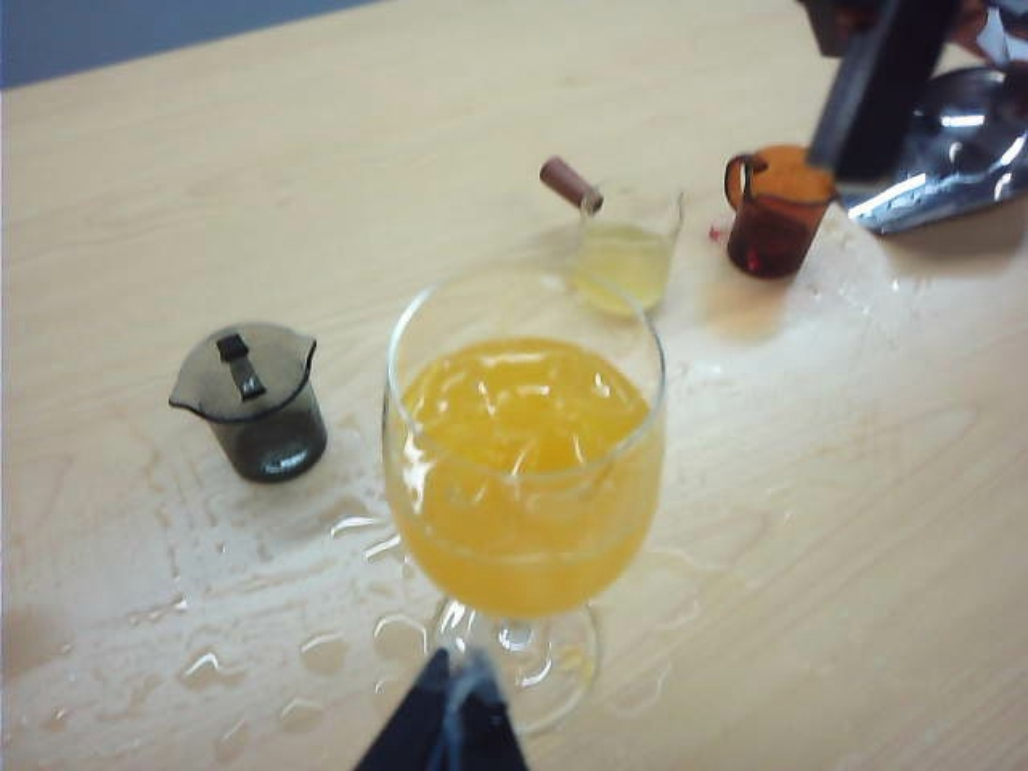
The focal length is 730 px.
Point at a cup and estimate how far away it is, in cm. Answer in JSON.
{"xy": [779, 196], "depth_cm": 43.1}
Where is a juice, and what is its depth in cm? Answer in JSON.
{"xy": [519, 513], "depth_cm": 17.6}
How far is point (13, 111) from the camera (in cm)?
56.3
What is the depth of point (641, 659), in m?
0.325
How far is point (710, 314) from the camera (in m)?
0.452
